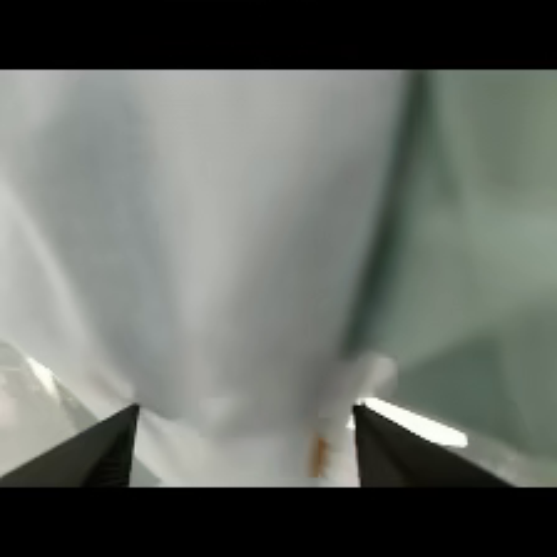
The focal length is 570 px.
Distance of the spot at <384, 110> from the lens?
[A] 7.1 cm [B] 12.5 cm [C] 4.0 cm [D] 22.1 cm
B

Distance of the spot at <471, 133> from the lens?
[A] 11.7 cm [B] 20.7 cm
A

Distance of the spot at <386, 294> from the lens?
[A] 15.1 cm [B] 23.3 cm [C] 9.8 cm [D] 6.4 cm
A

